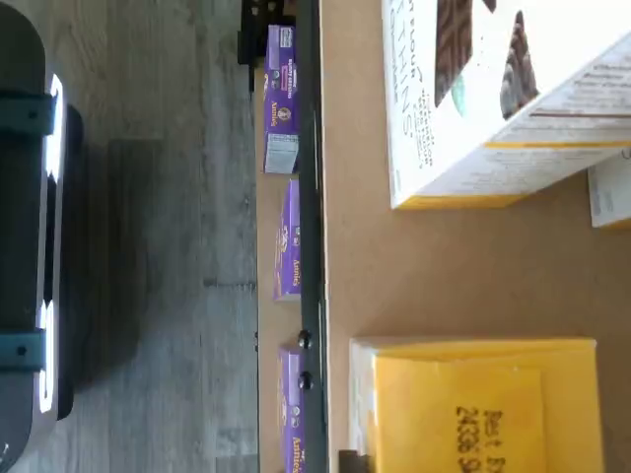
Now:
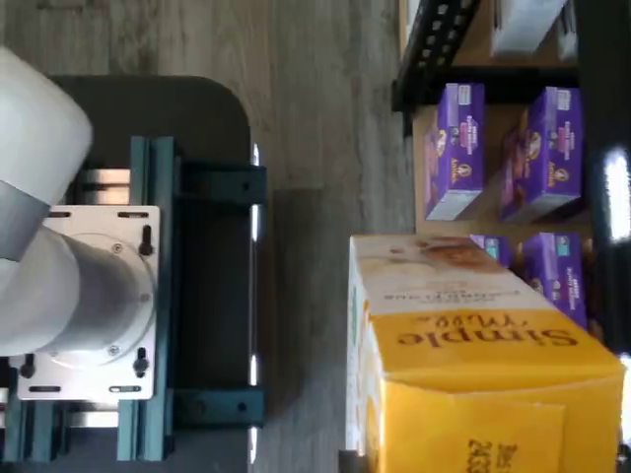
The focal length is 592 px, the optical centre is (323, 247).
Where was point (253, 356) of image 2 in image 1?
[45, 302]
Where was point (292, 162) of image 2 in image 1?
[130, 110]
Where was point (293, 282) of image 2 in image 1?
[129, 237]
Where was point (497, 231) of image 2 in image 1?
hidden
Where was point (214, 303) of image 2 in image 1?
out of view
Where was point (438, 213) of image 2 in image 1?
[272, 164]
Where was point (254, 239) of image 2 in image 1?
[51, 175]
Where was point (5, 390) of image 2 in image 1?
out of view
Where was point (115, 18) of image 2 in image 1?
out of view
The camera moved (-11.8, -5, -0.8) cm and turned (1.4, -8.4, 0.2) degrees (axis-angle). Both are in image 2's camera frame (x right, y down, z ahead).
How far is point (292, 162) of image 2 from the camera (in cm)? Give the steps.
Same point in image 1: (130, 110)
Lens distortion: small
Without the rotation = (130, 110) rotated by (-1.4, 8.4, -0.2) degrees = (223, 130)
Parallax in x = 223 - 292 = -69 px
Pixels from centre = 223 - 323 = -100 px
Depth = (focal length * move right - pixels from centre * move ahead) / parallax = (592 * (-11.8) - (-100) * (-0.8)) / (-69) = (-6985.6 - 80) / (-69) = -7065.6 / (-69) = 102.4 cm
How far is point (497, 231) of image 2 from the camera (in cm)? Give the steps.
Same point in image 1: hidden, so can't triangulate
Estimated depth: about 94.4 cm
